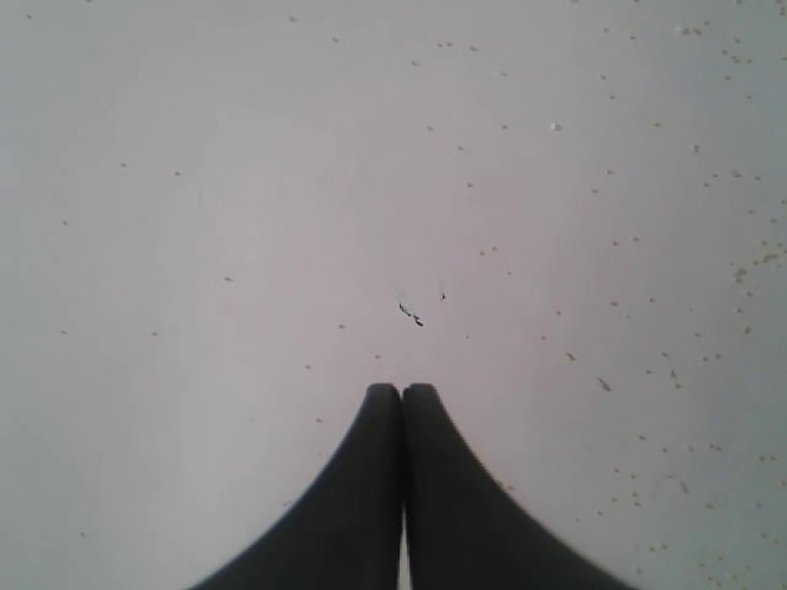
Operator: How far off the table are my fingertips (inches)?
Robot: 6.0
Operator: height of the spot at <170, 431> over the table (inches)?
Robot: 0.0
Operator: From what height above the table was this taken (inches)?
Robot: 10.7
